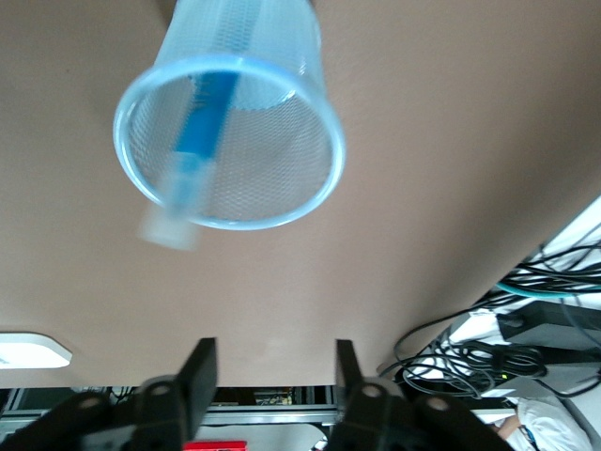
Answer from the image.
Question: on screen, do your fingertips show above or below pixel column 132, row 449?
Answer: Above

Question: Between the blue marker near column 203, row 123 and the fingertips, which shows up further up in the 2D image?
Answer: The blue marker near column 203, row 123

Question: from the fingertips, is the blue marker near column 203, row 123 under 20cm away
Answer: Yep

